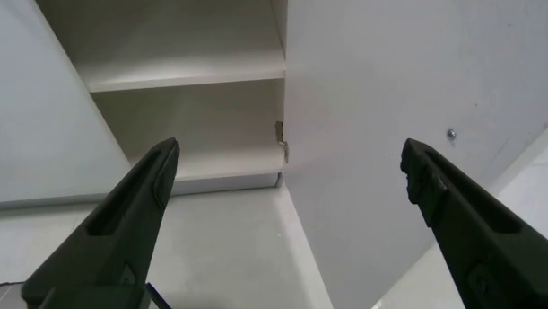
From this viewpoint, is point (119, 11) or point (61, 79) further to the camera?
point (119, 11)

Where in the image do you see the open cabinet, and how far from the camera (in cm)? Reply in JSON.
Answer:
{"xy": [184, 77], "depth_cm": 52.6}

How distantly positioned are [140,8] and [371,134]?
684 millimetres

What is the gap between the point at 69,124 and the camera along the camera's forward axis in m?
0.555

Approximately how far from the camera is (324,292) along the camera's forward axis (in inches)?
25.76

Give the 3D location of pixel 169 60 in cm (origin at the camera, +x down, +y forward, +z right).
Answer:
(-18.1, 56.4, -20.3)

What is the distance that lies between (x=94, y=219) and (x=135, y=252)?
0.047 ft

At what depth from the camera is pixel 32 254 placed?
2.417 ft

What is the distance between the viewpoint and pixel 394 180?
0.266 meters

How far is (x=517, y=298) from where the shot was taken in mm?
65

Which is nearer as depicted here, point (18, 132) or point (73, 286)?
point (73, 286)

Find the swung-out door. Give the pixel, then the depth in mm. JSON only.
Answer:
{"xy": [390, 92], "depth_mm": 246}

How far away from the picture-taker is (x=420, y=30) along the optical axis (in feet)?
0.656

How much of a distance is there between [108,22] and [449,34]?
723 mm

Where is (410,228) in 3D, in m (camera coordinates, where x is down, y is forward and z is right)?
(0.065, 0.256, 0.118)

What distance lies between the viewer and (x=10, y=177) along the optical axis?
2.152ft

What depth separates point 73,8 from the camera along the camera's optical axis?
69.5cm

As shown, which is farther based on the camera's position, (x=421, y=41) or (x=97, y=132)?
(x=97, y=132)

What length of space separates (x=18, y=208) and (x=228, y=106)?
2.186ft
